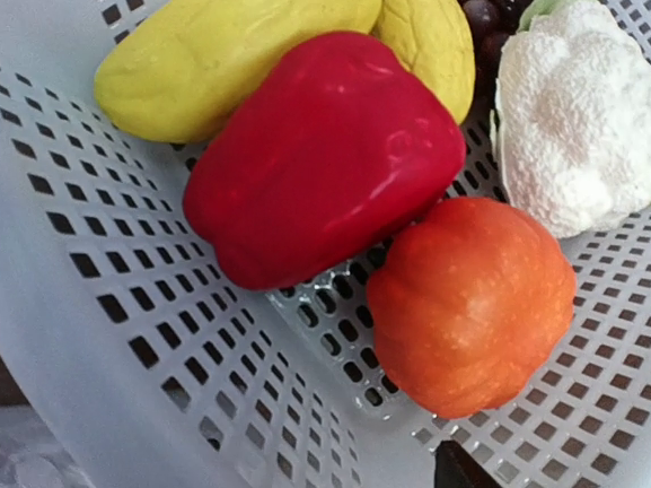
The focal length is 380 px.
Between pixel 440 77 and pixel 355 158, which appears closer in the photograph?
pixel 355 158

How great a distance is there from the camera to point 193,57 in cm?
12.2

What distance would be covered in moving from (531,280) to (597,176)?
7.1cm

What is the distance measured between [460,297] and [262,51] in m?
0.11

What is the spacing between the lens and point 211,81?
12.7 centimetres

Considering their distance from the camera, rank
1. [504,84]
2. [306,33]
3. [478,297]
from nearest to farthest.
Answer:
[478,297] < [306,33] < [504,84]

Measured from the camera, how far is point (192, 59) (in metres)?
0.12

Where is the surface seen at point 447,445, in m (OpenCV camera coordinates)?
(0.031, 0.051, 0.084)

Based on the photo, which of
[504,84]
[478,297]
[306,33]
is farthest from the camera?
[504,84]

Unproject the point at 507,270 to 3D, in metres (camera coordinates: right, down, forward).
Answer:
(0.053, 0.007, 0.102)

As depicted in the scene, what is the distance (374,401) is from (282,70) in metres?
0.14

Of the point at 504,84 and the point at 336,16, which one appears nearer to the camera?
the point at 336,16

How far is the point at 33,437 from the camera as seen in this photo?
0.446 feet

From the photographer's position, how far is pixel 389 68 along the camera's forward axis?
0.11m

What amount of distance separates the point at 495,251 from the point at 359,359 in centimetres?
8.6

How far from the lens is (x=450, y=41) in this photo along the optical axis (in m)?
0.14

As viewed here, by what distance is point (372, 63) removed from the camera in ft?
0.36

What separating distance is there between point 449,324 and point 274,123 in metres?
0.08

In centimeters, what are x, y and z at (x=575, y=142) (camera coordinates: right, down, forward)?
(10.5, -4.4, 13.3)

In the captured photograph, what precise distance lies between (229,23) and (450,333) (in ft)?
0.41

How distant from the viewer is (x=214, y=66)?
12.4cm

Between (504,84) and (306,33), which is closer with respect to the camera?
(306,33)

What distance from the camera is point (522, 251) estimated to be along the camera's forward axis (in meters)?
0.10
